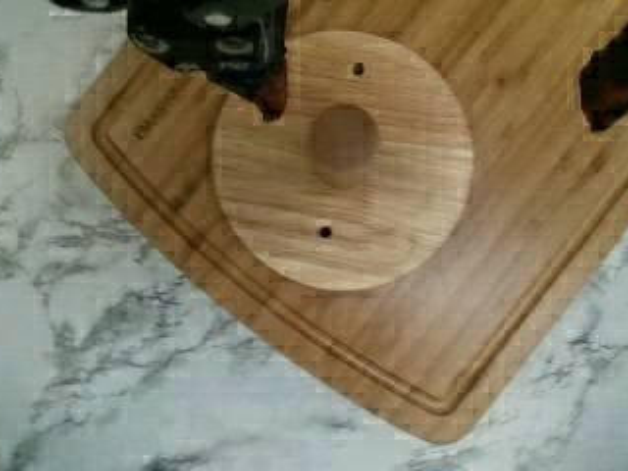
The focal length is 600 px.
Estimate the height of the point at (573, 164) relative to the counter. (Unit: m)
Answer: It's 0.019 m up.
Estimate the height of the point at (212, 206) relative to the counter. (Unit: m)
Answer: Its height is 0.021 m.
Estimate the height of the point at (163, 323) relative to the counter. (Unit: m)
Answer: It's 0.000 m up.
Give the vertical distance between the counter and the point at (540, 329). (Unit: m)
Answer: It's 0.019 m up.
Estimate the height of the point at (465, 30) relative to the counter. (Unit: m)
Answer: It's 0.020 m up.
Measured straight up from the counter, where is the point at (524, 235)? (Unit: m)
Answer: It's 0.019 m up.
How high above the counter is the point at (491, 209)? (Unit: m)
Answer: Its height is 0.020 m.
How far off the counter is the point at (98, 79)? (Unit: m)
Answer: It's 0.018 m up.
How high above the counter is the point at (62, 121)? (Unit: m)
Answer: Its height is 0.000 m.
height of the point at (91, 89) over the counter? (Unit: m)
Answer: It's 0.018 m up.
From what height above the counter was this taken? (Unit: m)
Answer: It's 0.372 m up.
